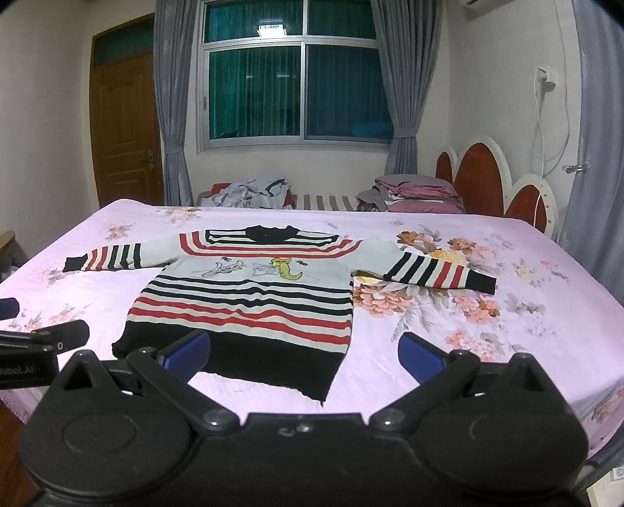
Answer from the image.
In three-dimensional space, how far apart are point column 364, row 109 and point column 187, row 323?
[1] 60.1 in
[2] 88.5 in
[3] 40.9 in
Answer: 2
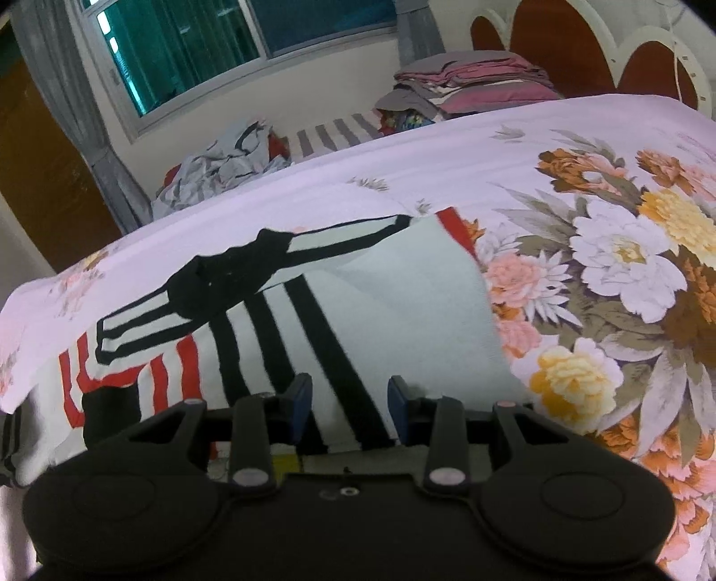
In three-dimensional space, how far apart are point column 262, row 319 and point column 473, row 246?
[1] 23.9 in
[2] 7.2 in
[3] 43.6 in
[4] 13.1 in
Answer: 2
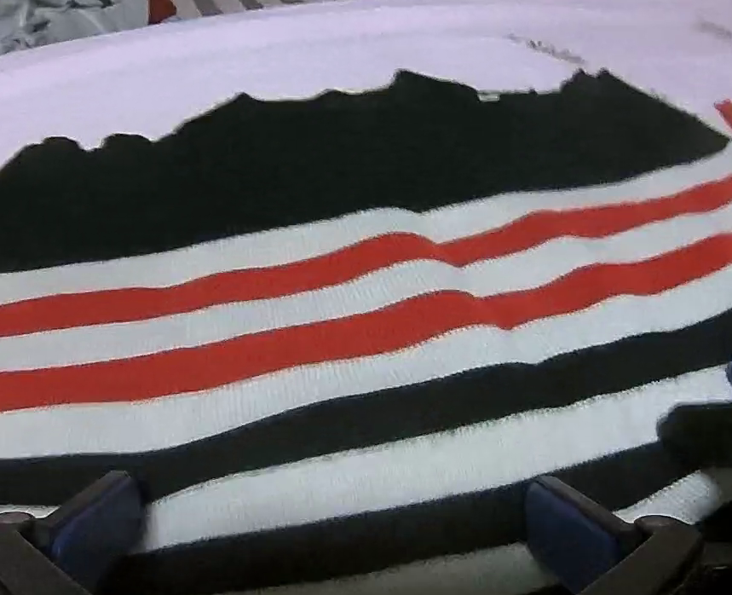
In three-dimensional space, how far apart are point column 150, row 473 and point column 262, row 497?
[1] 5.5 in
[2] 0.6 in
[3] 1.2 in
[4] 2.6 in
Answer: 3
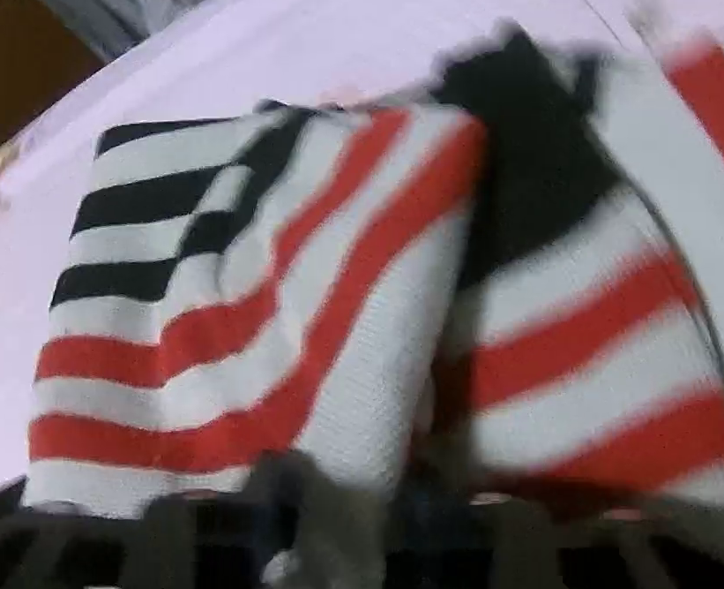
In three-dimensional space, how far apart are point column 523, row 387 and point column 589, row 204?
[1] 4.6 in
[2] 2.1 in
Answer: 2
